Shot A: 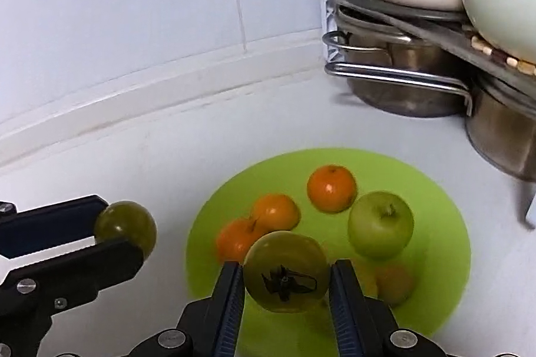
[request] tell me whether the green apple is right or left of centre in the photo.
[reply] Right
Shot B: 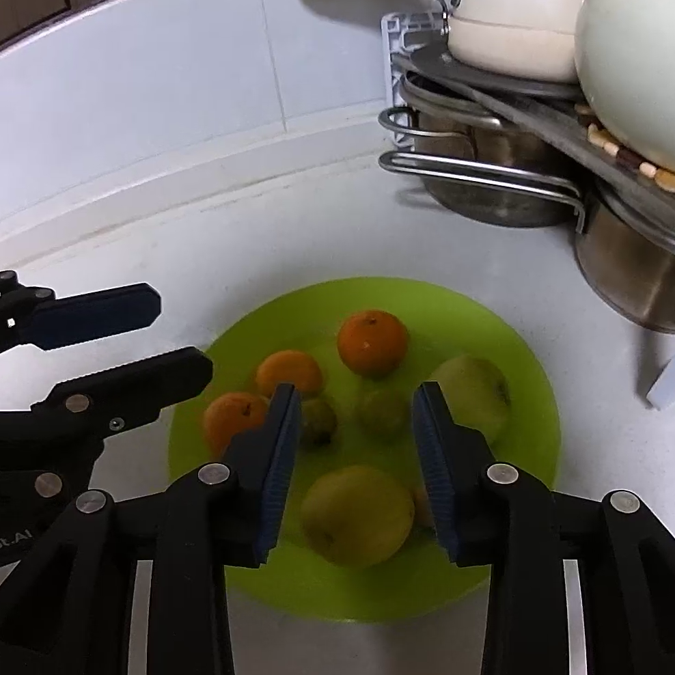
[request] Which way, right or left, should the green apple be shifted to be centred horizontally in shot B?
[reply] Left
